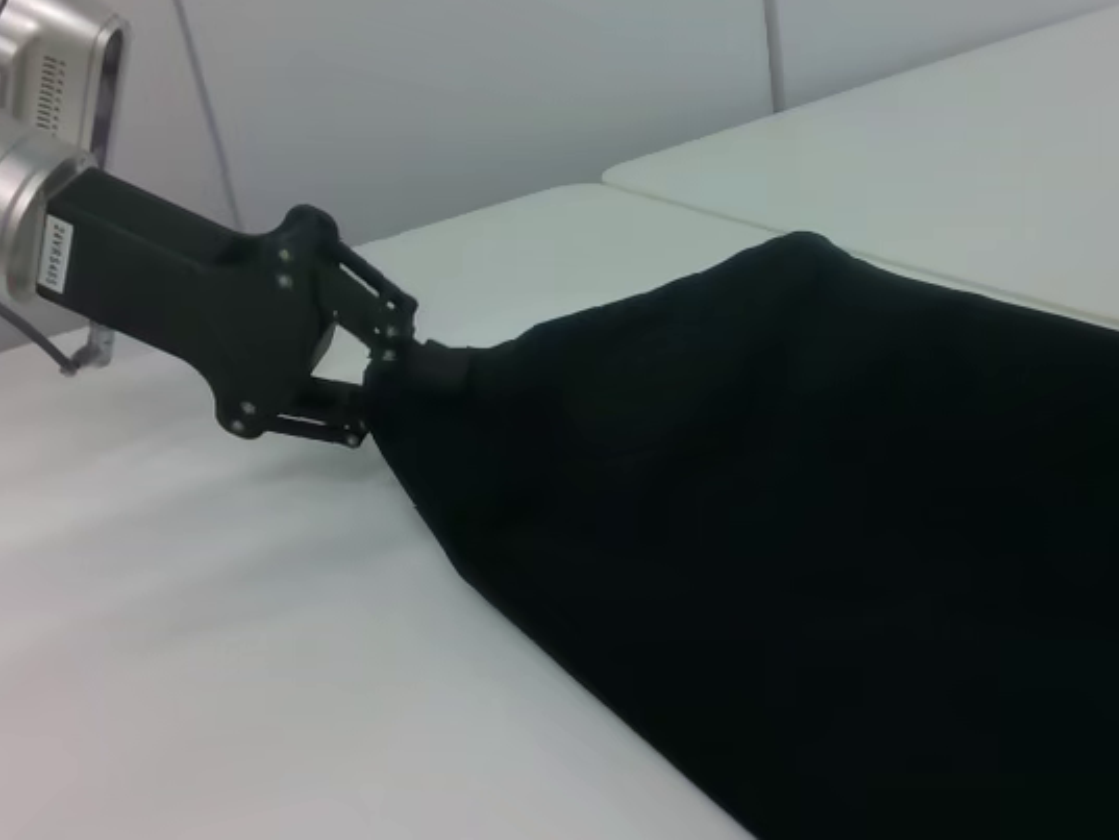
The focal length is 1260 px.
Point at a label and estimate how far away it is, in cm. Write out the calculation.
Pixel: (55, 255)
Edge pixels: (51, 287), (60, 221)
Size in pixels = sqrt((60 - 51)^2 + (287 - 221)^2) = 67 px
Actual size: about 2.4 cm
Depth = focal length * actual size / size in pixels = 1260 * 2.4 / 67 = 45.1 cm
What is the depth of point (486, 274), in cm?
70.2
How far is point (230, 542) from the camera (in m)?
0.46
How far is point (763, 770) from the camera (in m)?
0.31
